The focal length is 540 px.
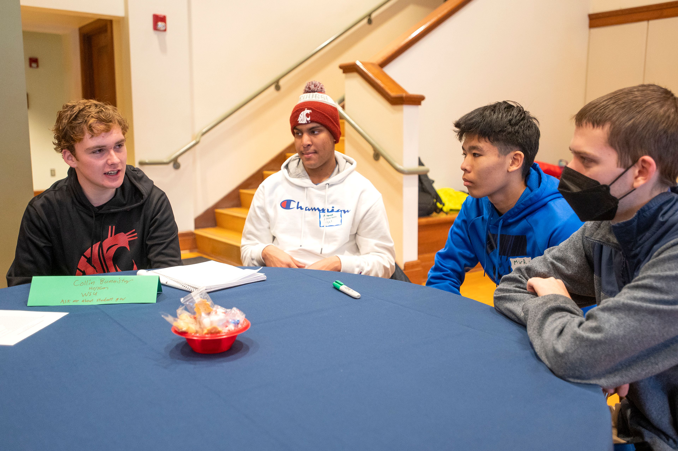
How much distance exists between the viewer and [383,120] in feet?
12.3

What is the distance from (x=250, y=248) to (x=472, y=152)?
96 centimetres

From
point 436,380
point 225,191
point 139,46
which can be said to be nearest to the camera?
point 436,380

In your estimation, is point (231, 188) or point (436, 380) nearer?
point (436, 380)

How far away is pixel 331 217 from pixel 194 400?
142cm

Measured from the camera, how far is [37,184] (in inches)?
307

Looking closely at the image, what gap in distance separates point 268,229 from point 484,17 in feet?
11.2

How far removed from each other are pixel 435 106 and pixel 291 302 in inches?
140

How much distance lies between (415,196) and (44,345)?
117 inches

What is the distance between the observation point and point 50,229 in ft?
6.03

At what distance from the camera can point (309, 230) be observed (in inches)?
87.5

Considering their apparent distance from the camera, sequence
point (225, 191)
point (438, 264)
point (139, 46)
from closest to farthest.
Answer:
point (438, 264) < point (139, 46) < point (225, 191)

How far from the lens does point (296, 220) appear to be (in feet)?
7.38

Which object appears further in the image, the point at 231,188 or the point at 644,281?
the point at 231,188

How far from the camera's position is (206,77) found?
4.56m

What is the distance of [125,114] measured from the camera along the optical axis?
4.32 meters

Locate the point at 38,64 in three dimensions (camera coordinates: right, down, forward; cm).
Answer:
(-432, -231, 768)

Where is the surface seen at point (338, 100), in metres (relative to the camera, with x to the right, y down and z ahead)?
(-0.01, -1.25, 5.35)

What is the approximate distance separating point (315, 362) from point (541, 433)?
1.30 ft

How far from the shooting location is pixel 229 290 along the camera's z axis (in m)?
1.44

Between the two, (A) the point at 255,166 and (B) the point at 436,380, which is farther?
(A) the point at 255,166

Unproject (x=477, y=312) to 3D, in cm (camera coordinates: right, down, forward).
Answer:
(33, 21, 126)

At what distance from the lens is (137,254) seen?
199 centimetres
